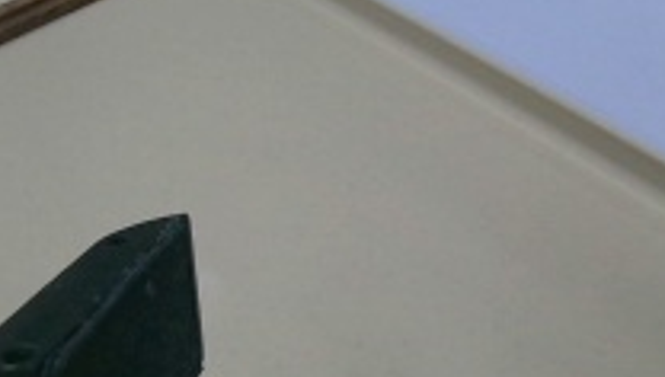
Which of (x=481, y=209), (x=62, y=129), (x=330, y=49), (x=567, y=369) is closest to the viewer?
(x=567, y=369)

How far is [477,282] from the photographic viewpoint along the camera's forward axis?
0.196 meters

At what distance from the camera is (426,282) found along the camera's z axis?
19.7cm

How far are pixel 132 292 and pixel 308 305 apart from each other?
0.385ft

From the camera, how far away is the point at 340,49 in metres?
0.274

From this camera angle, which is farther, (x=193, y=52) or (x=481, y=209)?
(x=193, y=52)

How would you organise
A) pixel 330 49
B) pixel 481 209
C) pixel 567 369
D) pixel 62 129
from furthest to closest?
1. pixel 330 49
2. pixel 62 129
3. pixel 481 209
4. pixel 567 369

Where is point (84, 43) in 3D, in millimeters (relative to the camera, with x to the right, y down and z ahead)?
(-94, -56, 282)

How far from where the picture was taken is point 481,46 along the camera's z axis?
27.7 centimetres

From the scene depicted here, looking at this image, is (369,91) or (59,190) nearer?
(59,190)

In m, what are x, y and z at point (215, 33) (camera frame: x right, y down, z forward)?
(-0.045, -0.061, 0.284)

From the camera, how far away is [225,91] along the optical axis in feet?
0.851

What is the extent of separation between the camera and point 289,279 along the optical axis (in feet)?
0.658

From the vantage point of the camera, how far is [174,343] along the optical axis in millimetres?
90

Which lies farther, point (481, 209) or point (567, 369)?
point (481, 209)

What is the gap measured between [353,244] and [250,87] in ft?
0.270

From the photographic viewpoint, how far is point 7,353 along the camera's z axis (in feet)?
0.225

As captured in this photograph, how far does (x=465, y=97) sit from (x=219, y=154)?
3.54 inches

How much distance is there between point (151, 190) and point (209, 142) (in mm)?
27

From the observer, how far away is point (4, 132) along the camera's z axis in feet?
0.812

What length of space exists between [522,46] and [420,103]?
2.32 inches

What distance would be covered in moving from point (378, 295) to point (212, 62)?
123 mm

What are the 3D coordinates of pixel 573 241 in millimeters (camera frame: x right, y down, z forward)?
(74, 16, 205)
